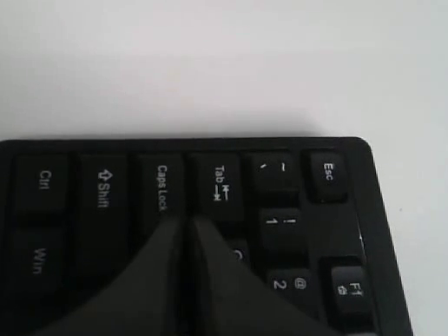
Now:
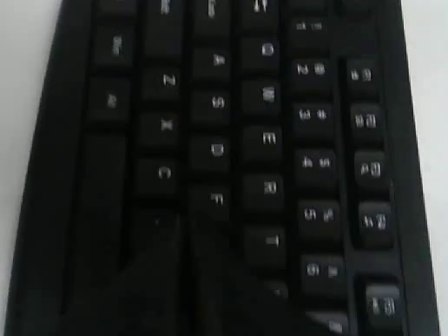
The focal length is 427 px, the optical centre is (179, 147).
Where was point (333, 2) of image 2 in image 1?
[304, 183]
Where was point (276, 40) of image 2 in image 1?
[243, 238]
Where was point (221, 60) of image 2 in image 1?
hidden
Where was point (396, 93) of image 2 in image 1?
[388, 303]
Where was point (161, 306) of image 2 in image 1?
on the gripper
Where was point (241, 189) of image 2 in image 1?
out of view
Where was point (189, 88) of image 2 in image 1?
hidden
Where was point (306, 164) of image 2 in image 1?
out of view
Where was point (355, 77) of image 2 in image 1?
[341, 288]
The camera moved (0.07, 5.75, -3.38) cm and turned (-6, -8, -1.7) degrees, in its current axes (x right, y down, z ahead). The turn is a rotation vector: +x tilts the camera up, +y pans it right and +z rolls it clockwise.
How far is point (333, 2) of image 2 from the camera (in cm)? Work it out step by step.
In image 1: (304, 183)
Lens distortion: small
With the camera's turn undone = (304, 183) rotated by (6, 8, 1.7) degrees = (371, 144)
Parallax in y = 144 - 2 = 142 px
Pixels from centre = 144 - 147 = -3 px
Depth = (focal length × move down - pixels from centre × move ahead) / parallax = (427 × 5.75 - (-3) × (-3.38)) / 142 = (2455.25 - 10.14) / 142 = 2445.11 / 142 = 17.2 cm
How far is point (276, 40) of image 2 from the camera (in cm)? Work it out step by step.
In image 1: (243, 238)
Lens distortion: small
With the camera's turn undone = (243, 238) rotated by (6, 8, 1.7) degrees = (302, 197)
Parallax in y = 197 - 40 = 157 px
Pixels from centre = 197 - 147 = 50 px
Depth = (focal length × move down - pixels from centre × move ahead) / parallax = (427 × 5.75 - 50 × (-3.38)) / 157 = (2455.25 - (-169)) / 157 = 2624.25 / 157 = 16.7 cm
